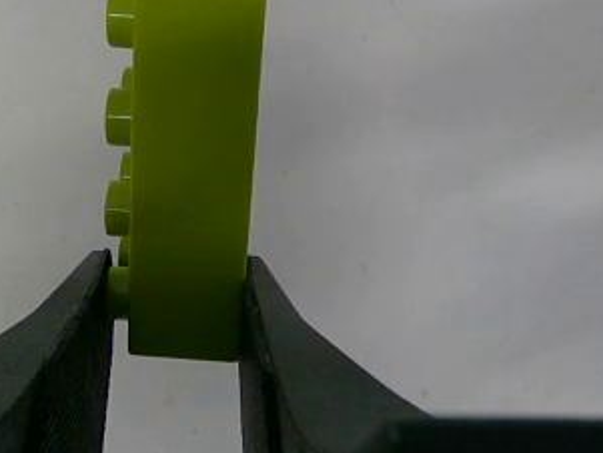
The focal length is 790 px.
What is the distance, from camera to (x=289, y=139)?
0.294m

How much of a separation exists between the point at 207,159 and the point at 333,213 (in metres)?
0.189

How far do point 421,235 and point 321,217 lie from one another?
0.046m

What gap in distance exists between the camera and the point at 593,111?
0.355 m

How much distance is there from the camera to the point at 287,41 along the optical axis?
0.288 metres

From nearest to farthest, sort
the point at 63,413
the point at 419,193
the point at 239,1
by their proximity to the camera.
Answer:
the point at 63,413 < the point at 239,1 < the point at 419,193

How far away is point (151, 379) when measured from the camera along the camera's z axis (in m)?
0.282

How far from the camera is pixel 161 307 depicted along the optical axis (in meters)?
0.126

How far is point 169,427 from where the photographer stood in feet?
0.945

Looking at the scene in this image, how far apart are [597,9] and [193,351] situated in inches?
11.28

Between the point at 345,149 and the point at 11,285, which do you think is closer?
the point at 11,285

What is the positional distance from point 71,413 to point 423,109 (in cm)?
24.6

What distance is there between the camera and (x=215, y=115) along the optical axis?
0.382 ft

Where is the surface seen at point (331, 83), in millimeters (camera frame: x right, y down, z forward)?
(11, -54, 298)

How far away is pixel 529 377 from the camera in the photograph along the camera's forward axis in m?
0.358

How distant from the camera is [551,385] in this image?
0.364 m

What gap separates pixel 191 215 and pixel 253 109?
0.064 ft

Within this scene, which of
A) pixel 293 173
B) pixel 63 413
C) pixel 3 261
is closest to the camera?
pixel 63 413

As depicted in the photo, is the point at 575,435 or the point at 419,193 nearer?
the point at 575,435

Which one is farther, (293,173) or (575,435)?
(293,173)

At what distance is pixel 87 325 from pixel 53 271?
163 millimetres

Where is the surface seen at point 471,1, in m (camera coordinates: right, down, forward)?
(0.068, -0.091, 0.320)

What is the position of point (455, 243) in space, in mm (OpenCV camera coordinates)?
(62, 6, 332)
